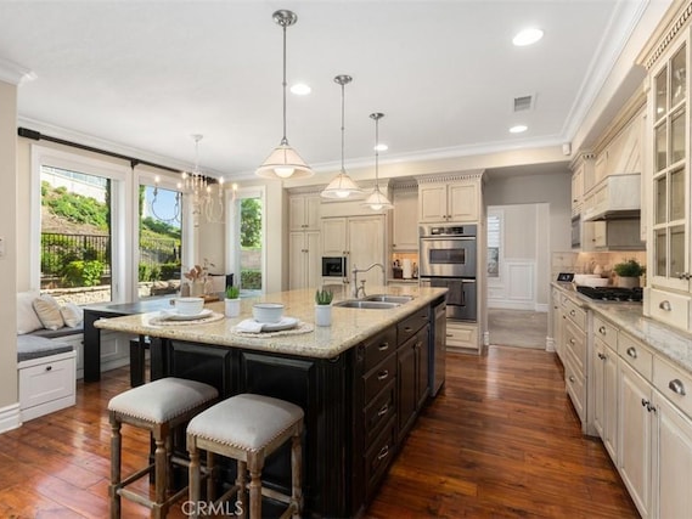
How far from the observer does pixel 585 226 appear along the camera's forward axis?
162 inches

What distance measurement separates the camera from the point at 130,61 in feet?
8.75

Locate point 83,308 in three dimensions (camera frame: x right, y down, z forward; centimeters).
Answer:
(-279, 52, 393)

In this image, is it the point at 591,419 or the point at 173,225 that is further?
the point at 173,225

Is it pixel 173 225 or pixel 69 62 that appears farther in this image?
pixel 173 225

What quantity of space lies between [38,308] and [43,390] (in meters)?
1.04

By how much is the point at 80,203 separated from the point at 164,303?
163 centimetres

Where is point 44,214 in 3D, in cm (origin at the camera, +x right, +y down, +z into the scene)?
(-329, -49, 402)

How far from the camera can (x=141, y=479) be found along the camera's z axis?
2117 millimetres

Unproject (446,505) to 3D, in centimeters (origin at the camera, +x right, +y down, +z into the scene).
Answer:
(52, 126, 198)

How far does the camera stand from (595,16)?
2.28 meters

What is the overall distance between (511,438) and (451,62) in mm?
2703

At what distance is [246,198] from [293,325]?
4.97m

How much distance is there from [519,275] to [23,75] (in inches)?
369

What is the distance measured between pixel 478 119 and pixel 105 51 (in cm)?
331

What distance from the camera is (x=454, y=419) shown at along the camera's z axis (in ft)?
9.93

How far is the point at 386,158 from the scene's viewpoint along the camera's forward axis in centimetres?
532

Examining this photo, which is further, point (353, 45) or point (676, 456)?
point (353, 45)

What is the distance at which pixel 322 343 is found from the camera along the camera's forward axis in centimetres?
157

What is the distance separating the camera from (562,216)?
17.2ft

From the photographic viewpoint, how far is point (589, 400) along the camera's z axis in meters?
2.73

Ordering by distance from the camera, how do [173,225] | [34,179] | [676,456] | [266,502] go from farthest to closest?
[173,225] → [34,179] → [266,502] → [676,456]

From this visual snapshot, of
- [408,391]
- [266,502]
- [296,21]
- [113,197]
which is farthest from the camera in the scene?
[113,197]
